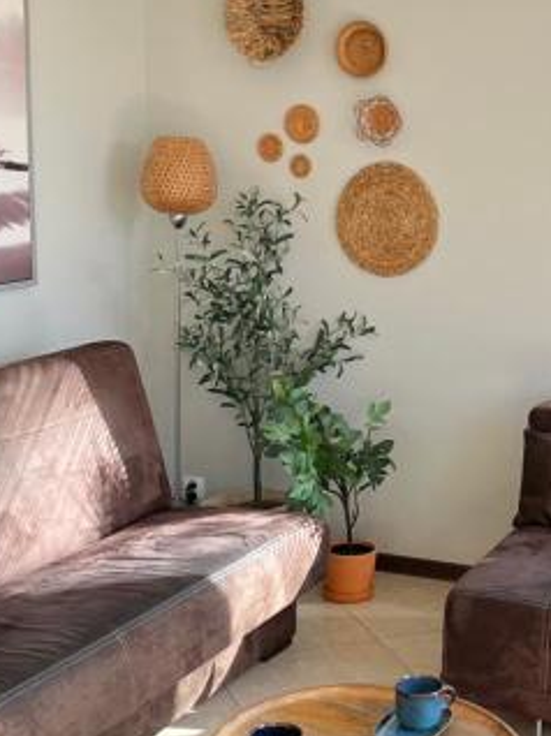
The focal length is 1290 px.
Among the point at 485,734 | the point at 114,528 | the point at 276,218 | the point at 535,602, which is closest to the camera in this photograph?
the point at 485,734

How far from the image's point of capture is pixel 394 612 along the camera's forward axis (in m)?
4.04

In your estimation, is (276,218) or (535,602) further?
(276,218)

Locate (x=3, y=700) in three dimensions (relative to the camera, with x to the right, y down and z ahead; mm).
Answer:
(-510, 629, 2552)

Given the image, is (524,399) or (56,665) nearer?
(56,665)

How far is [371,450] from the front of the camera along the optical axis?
406 cm

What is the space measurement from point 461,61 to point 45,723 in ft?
7.80

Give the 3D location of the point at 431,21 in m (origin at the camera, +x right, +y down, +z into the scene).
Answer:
(0.49, -1.09, 4.01)

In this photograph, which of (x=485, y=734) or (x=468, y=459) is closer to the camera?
(x=485, y=734)

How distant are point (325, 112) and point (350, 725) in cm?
228

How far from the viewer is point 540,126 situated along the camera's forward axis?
390cm

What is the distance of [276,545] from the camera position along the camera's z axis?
3455 millimetres

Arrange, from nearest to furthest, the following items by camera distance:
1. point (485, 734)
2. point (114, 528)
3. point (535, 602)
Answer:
point (485, 734), point (535, 602), point (114, 528)

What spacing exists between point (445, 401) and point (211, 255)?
96cm

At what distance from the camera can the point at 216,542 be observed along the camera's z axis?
3436 mm

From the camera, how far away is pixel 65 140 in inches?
164

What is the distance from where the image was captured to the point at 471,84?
157 inches

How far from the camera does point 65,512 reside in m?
3.49

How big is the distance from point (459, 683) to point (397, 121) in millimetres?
1811

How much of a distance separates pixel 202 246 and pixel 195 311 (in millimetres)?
228

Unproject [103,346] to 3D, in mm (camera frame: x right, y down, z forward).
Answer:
(-507, -68, 3920)

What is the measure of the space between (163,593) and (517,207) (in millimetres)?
1701

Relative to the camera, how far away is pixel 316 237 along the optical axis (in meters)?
4.31
